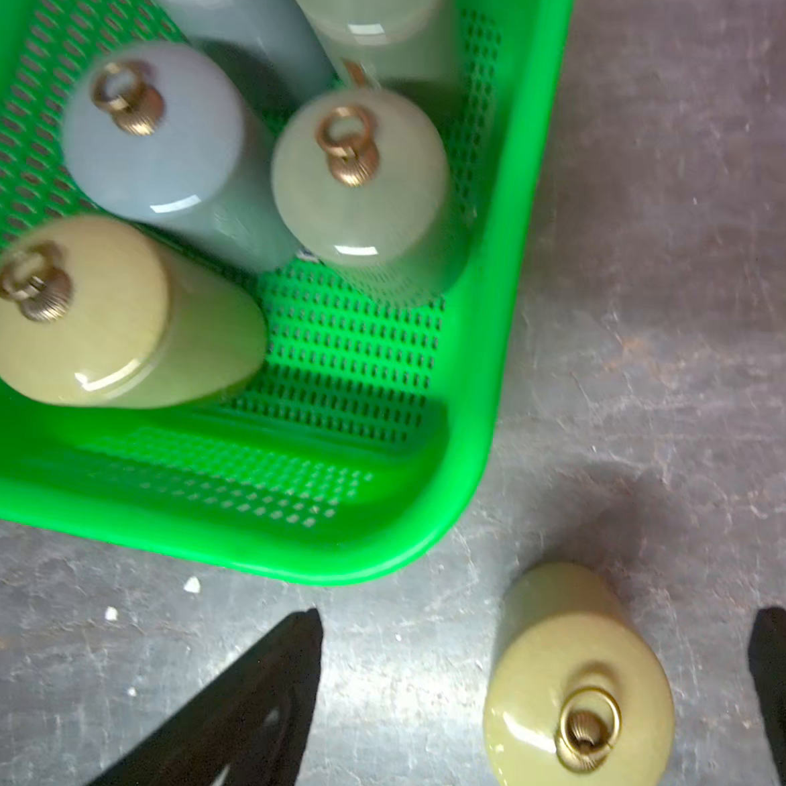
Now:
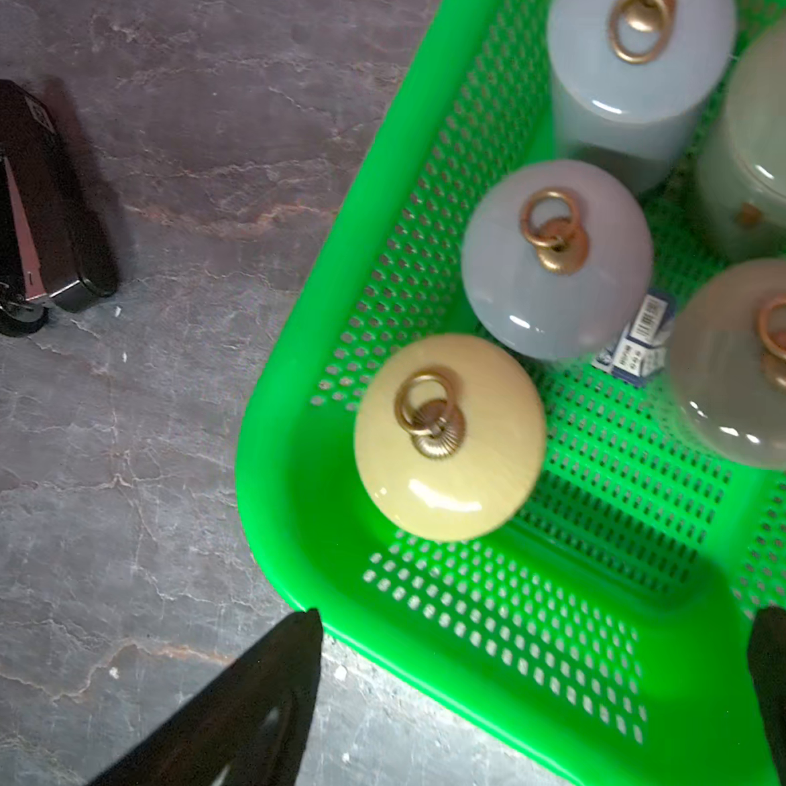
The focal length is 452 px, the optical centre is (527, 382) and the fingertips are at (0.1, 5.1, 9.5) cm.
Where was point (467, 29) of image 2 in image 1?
out of view
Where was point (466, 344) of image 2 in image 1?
[73, 220]
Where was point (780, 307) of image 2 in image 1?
[334, 116]
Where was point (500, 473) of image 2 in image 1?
[120, 321]
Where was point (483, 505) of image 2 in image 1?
[110, 353]
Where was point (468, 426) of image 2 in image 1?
[75, 285]
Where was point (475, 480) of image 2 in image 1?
[93, 333]
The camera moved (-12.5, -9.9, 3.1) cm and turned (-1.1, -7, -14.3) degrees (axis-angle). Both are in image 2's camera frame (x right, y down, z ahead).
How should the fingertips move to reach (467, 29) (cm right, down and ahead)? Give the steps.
In image 1: out of view, so can't triangulate
Depth ≈ 19.3 cm
Right of the camera ≈ -2.6 cm
Down from the camera ≈ -14.1 cm
From the fingertips = (right, down, depth) - fingertips = (-2.6, -14.1, 19.3) - (0.1, 5.1, 9.5) = (-2.7, -19.2, 9.8) cm
Is that point where the fingertips would close? no
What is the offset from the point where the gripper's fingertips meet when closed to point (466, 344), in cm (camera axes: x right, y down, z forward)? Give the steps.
In image 1: (73, 220)
Lens distortion: small
Without the rotation = (73, 220) rotated by (1.1, 7, 14.3) degrees = (216, 135)
Shift in x = 216 - 466 = -250 px
Pixels from centre = 216 - 527 = -311 px
Depth = (focal length × move right - pixels from centre × move ahead) / shift = (452 × (-12.5) - (-311) × 3.1) / (-250) = (-5650 - (-964.1)) / (-250) = -4685.9 / (-250) = 18.7 cm
Right of the camera = (x - centre x) × depth / focal length = (466 - 527) × 18.7 / 452 = -2.5 cm
Down from the camera = (y - centre y) × depth / focal length = (344 - 382) × 18.7 / 452 = -1.6 cm
From the fingertips = (right, down, depth) - fingertips = (-2.5, -1.6, 18.7) - (0.1, 5.1, 9.5) = (-2.6, -6.7, 9.2) cm
Is that point where the fingertips would close? no
